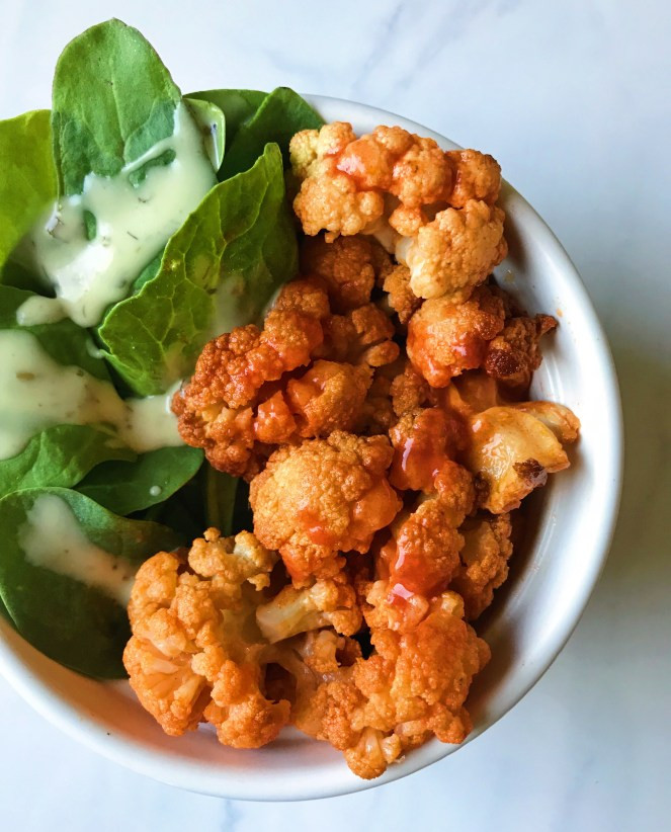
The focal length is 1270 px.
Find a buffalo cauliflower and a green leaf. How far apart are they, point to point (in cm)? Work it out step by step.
Buffalo cauliflower: pixel (204, 641), depth ~ 28.9 cm
Green leaf: pixel (205, 278), depth ~ 30.0 cm
Difference across the image ~ 8.3 cm
Depth difference = 30.0 - 28.9 = 1.1 cm
Distance = sqrt(difference across the image**2 + depth difference**2) = sqrt(8.3**2 + 1.1**2) = 8.4 cm
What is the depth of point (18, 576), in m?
0.303
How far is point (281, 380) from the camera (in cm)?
29.8
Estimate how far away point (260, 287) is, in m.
0.307
